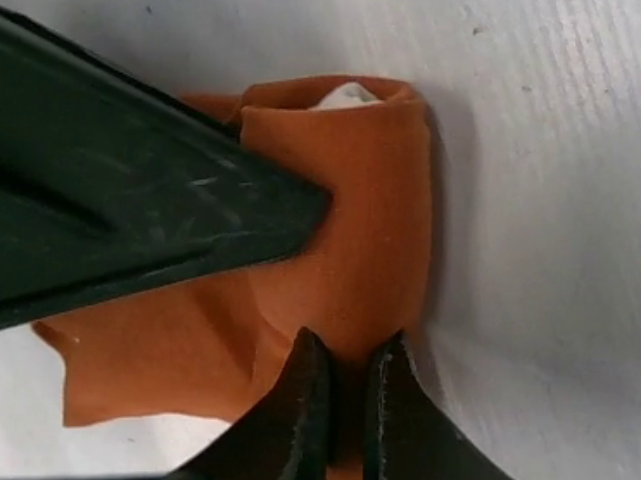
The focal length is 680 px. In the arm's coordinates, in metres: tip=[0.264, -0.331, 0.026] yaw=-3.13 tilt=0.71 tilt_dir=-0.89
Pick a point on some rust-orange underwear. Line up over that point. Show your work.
Rust-orange underwear: pixel (356, 223)
Where the gripper would land: (396, 314)
Gap right in the picture ≈ 0.003 m
Gap up in the picture ≈ 0.030 m
Picture right, in the arm's axes = (cos(yaw), sin(yaw)) = (cos(-3.13), sin(-3.13)) = (-1.000, -0.012)
Picture up, in the arm's axes = (-sin(yaw), cos(yaw)) = (0.012, -1.000)
Move = gap right · picture right + gap up · picture up = 0.003 · (-1.000, -0.012) + 0.030 · (0.012, -1.000) = (-0.003, -0.030) m
Goal = tip + move = (0.264, -0.331) + (-0.003, -0.030) = (0.261, -0.361) m
Distance to move = √((-0.003)² + (-0.030)²) = 0.030 m
Lined up before moving (within 0.02 m)? 0.030 ≥ 0.02, so no
